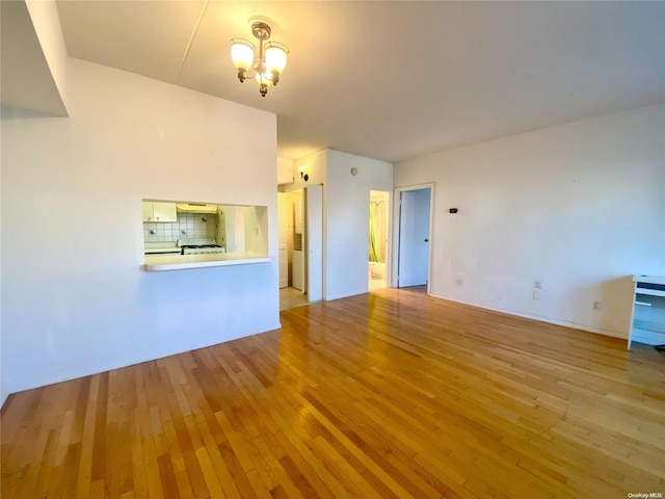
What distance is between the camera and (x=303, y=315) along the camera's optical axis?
393 centimetres

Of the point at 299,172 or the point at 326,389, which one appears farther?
the point at 299,172

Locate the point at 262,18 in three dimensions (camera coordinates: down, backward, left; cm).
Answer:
(-150, -173, 46)

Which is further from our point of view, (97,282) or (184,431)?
(97,282)

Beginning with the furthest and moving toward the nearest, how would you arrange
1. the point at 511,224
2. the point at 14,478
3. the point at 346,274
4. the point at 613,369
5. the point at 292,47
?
the point at 346,274 → the point at 511,224 → the point at 613,369 → the point at 292,47 → the point at 14,478

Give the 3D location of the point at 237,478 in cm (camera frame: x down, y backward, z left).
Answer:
(117, -135, 49)

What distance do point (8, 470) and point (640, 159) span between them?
5.81 metres

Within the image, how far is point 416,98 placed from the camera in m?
2.74

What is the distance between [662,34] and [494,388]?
2789 mm

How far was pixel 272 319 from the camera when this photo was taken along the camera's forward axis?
332 cm

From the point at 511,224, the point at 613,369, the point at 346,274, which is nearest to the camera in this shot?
the point at 613,369

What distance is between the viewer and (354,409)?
1880 millimetres

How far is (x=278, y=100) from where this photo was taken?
9.21 feet

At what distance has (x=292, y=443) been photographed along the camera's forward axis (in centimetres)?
158

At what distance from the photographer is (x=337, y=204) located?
4.73 meters

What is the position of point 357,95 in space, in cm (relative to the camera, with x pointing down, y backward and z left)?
(-157, -270, -26)

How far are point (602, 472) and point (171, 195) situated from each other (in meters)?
3.61

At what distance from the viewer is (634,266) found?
3.04 m

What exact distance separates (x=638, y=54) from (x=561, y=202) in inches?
71.8

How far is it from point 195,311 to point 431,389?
2.37 meters

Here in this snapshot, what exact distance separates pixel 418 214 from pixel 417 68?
3.94 meters

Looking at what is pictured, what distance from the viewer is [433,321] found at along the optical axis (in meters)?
3.68

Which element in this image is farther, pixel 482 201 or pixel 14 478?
pixel 482 201
